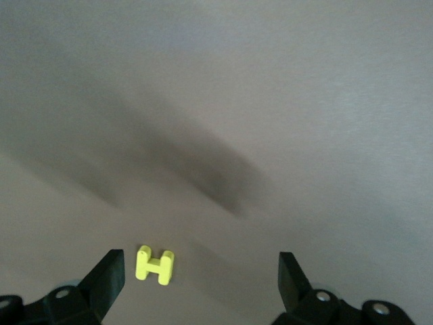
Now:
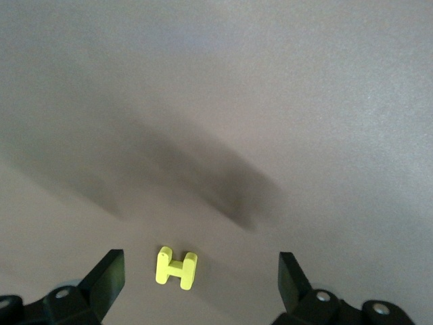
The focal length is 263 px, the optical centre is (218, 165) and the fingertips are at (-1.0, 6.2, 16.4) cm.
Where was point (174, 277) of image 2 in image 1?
[153, 273]
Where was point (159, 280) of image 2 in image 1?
[139, 276]
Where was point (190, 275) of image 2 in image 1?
[167, 271]
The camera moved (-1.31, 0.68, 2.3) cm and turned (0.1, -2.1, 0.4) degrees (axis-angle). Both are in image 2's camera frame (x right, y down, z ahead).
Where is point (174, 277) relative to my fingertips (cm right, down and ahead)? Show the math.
In image 1: (153, 273)
Lens distortion: small
Corrected for the turn = (153, 273) rotated by (-0.1, 2.1, -0.4) degrees = (164, 273)
Parallax in x = 164 - 174 = -10 px
Pixels from centre = 164 - 218 = -54 px
Depth = (focal length * move right - pixels from centre * move ahead) / parallax = (263 * (-1.31) - (-54) * 2.3) / (-10) = (-344.53 - (-124.2)) / (-10) = -220.33 / (-10) = 22.0 cm
Right of the camera = (x - centre x) * depth / focal length = (174 - 218) * 22.0 / 263 = -3.7 cm
Down from the camera = (y - centre y) * depth / focal length = (277 - 165) * 22.0 / 263 = 9.4 cm
From the fingertips = (right, down, depth) - fingertips = (-3.7, 9.4, 22.0) - (-1.0, 6.2, 16.4) = (-2.7, 3.2, 5.6) cm
Between the fingers? no
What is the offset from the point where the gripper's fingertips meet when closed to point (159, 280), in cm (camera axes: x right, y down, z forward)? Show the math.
In image 1: (139, 276)
Lens distortion: small
Corrected for the turn = (139, 276) rotated by (-0.1, 2.1, -0.4) degrees = (150, 276)
Parallax in x = 150 - 159 = -9 px, too small to triangulate
Estimated depth: about 20.7 cm
Right of the camera = (x - centre x) * depth / focal length = (159 - 218) * 20.7 / 263 = -4.6 cm
Down from the camera = (y - centre y) * depth / focal length = (280 - 165) * 20.7 / 263 = 9.1 cm
From the fingertips = (right, down, depth) - fingertips = (-4.6, 9.1, 20.7) - (-1.0, 6.2, 16.4) = (-3.6, 2.9, 4.3) cm
Between the fingers? no
